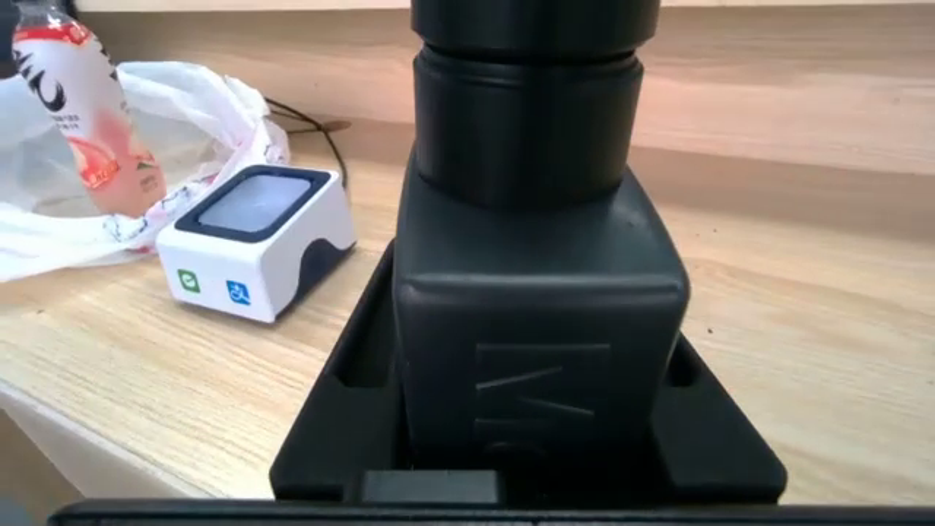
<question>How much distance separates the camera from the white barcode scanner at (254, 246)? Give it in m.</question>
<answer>0.302 m</answer>
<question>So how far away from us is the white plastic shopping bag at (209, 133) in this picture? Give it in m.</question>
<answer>0.557 m</answer>
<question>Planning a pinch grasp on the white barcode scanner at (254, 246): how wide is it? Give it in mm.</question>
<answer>140 mm</answer>
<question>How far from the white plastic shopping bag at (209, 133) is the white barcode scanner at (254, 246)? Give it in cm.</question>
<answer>33.6 cm</answer>
